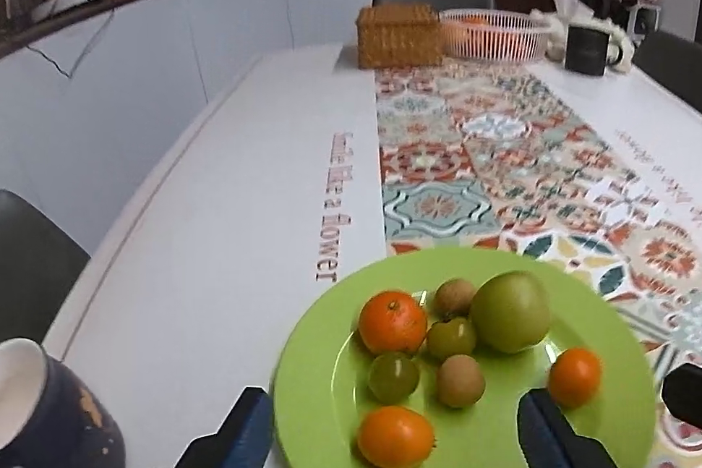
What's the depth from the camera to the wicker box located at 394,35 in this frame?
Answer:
The depth is 72.7 centimeters.
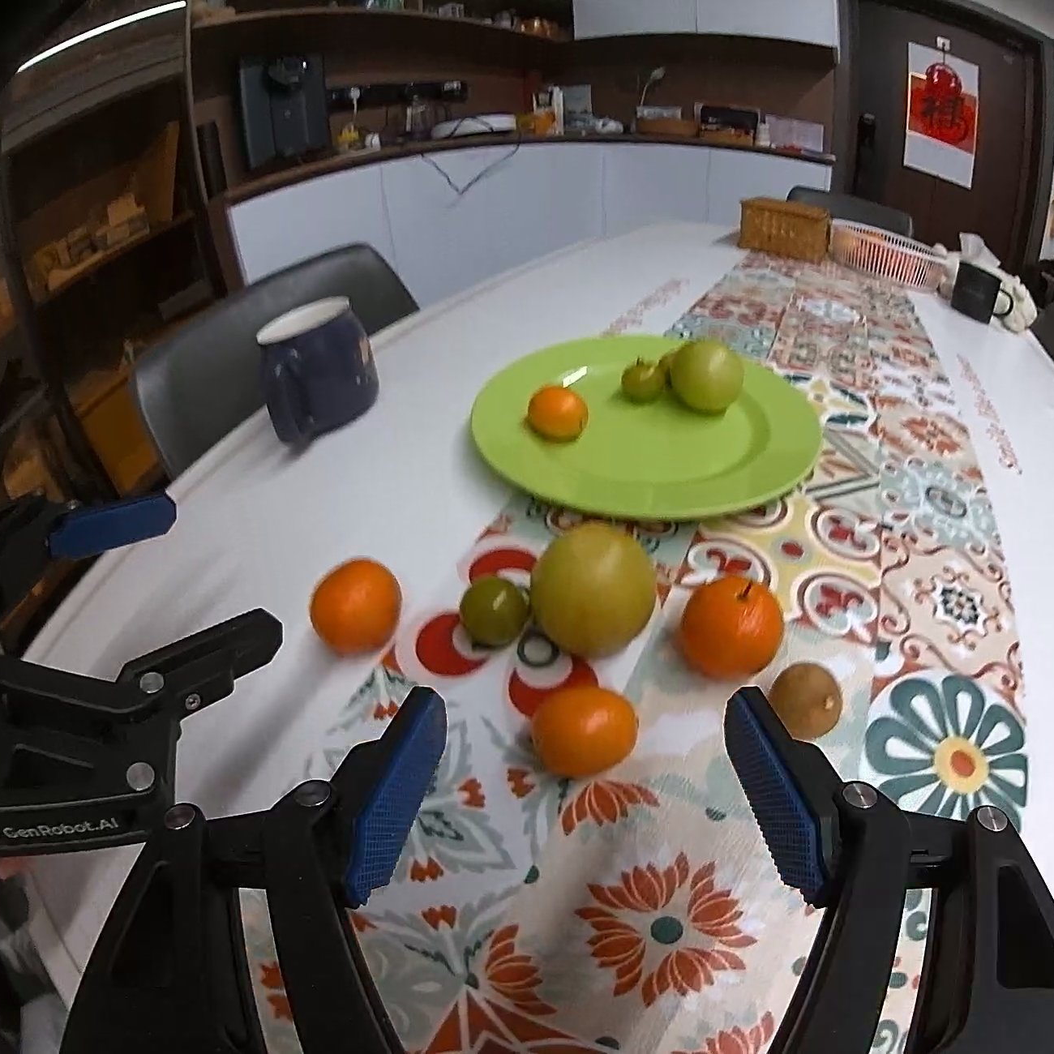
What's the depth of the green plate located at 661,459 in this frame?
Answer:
The depth is 28.6 centimeters.
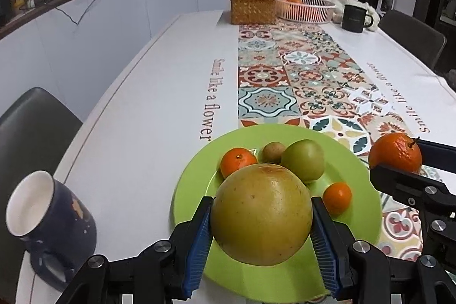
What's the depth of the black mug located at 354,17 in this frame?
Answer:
The depth is 72.2 centimeters.
